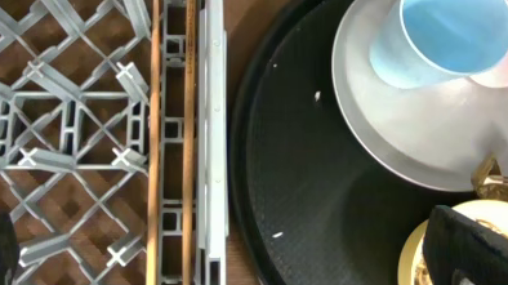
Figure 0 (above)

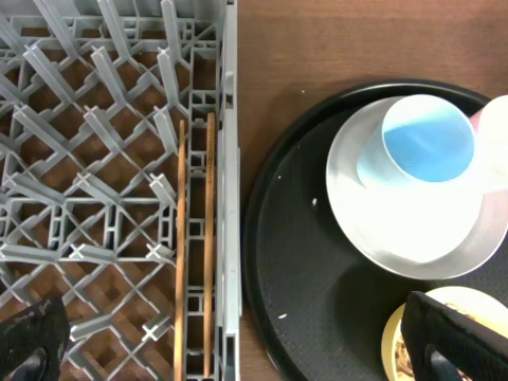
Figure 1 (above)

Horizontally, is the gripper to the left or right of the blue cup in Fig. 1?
Left
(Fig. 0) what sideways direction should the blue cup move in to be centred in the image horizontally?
Left
